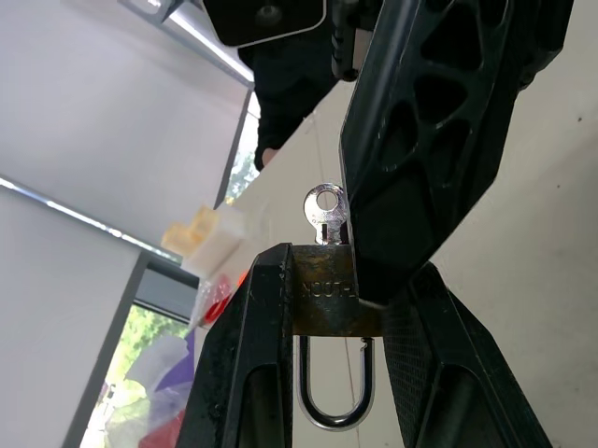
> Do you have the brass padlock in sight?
Yes
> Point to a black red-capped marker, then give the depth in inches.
This photo doesn't show any black red-capped marker.
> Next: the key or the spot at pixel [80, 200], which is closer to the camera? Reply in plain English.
I'd say the key.
